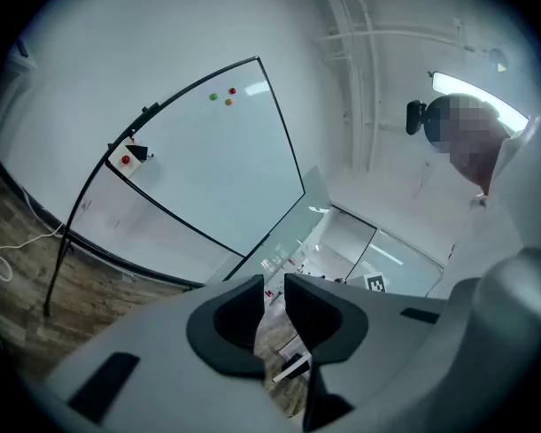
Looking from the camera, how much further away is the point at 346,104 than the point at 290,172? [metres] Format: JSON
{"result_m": 0.50}

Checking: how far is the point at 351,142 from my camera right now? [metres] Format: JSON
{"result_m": 1.99}

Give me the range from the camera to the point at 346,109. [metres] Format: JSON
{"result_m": 1.62}

